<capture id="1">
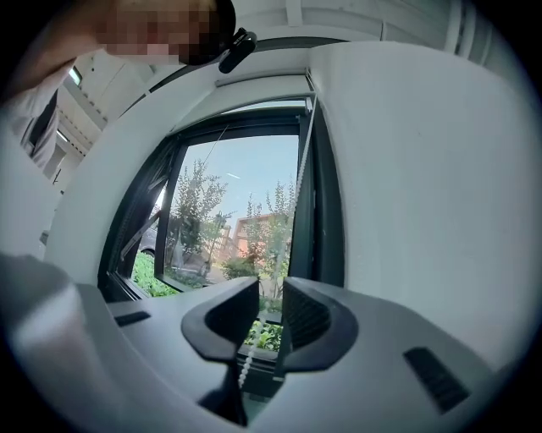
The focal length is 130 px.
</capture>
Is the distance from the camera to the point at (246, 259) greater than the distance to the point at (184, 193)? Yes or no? no
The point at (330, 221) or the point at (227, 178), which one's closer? the point at (330, 221)
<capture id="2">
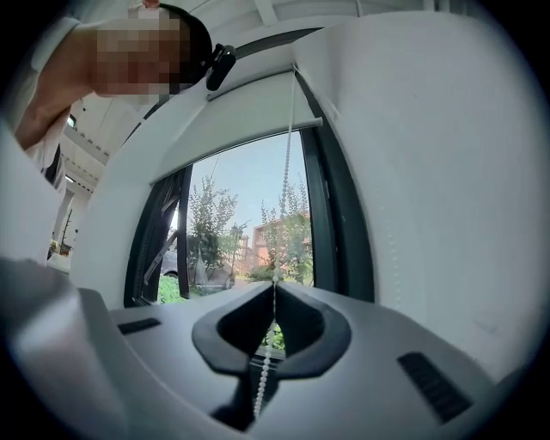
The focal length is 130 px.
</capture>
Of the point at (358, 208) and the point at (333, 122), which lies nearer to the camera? the point at (358, 208)
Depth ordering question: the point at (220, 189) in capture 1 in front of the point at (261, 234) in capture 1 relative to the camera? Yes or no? no
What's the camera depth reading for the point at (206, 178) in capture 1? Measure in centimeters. 55.3 centimeters
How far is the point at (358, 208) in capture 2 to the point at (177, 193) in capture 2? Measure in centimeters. 78.5 centimeters
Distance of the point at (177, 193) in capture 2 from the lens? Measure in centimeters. 59.8 centimeters
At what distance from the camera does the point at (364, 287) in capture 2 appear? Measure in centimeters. 14.6 centimeters
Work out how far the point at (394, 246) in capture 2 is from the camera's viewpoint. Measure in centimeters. 10.6 centimeters
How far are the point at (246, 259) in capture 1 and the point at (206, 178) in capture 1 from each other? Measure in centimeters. 40.9 centimeters
